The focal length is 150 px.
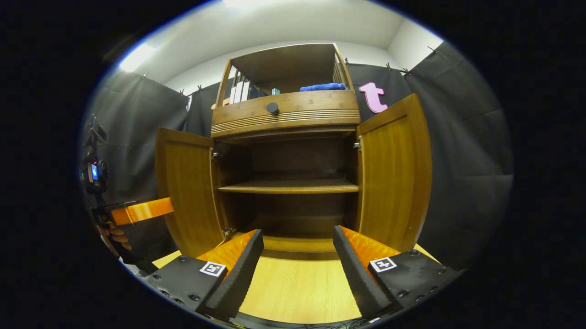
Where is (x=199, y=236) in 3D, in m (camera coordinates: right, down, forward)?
(-0.359, 0.293, 0.415)

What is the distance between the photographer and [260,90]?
0.782 metres

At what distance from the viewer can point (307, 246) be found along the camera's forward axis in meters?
0.652

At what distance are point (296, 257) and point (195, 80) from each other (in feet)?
7.124

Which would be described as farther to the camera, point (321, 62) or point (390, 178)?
point (321, 62)

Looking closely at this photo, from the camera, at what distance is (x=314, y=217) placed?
1008 millimetres

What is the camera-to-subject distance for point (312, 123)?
48.5 cm

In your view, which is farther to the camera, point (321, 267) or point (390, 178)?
point (321, 267)

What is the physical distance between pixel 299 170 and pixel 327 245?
549 mm

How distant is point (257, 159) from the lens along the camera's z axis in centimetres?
95.8

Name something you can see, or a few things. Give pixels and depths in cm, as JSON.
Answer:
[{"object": "blue cloth", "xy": [322, 87], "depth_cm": 53.0}, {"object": "drawer knob", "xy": [273, 108], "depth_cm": 46.7}]

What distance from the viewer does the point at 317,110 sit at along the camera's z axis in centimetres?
48.5

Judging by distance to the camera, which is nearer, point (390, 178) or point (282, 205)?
point (390, 178)

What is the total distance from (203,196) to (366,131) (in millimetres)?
647

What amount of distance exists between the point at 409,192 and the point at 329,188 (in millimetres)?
336

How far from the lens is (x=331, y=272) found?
0.487 metres

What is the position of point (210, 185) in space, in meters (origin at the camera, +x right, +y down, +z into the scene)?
(-0.347, 0.084, 0.539)

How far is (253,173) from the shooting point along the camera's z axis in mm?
962
